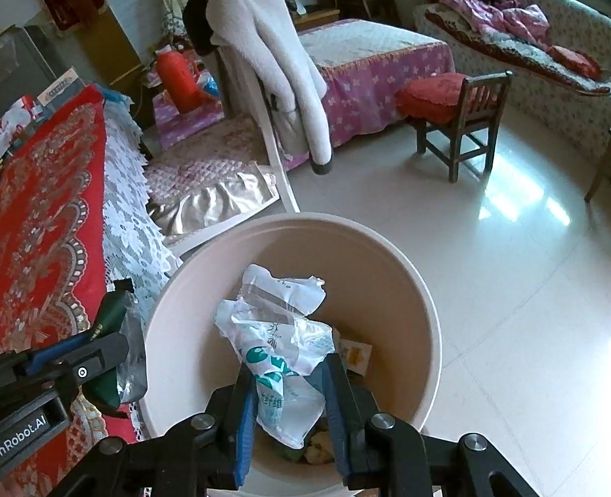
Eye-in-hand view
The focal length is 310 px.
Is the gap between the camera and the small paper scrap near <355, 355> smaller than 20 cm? no
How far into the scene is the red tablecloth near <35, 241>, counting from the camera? 35.3 cm
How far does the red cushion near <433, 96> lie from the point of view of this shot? 99.5 cm
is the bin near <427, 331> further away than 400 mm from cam no
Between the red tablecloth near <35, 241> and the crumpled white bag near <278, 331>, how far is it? 48.6 cm
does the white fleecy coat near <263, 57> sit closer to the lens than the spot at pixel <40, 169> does yes
